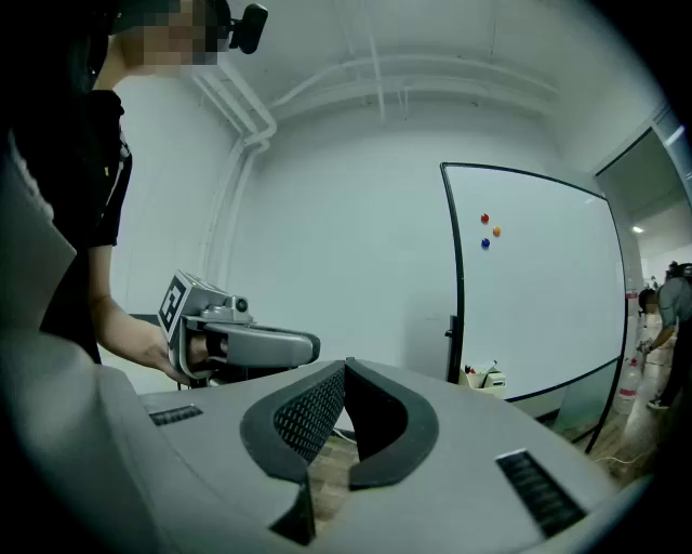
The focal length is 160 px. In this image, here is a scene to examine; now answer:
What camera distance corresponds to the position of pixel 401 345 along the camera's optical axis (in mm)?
1012

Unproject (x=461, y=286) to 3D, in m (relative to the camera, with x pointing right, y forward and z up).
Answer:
(0.344, 0.432, -0.034)

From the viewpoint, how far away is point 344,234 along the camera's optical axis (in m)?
1.236

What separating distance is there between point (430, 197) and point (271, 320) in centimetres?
162.6

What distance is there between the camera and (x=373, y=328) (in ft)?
3.536

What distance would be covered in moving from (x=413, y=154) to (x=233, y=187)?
168.2cm

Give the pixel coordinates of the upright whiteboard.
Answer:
(541, 303)

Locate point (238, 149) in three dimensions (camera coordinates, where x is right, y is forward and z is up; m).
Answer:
(-1.010, 1.134, 1.167)

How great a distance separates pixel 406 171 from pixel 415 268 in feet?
2.734

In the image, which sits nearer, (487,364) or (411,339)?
(487,364)

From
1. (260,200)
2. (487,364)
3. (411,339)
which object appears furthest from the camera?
(260,200)

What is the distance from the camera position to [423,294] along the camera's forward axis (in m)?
1.030

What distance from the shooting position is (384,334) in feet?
3.457

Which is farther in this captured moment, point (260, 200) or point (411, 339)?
point (260, 200)

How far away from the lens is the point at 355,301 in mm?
1139

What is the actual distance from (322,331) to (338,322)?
0.144 m

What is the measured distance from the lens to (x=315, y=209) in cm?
133.9

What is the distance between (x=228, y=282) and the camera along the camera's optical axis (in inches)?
51.88
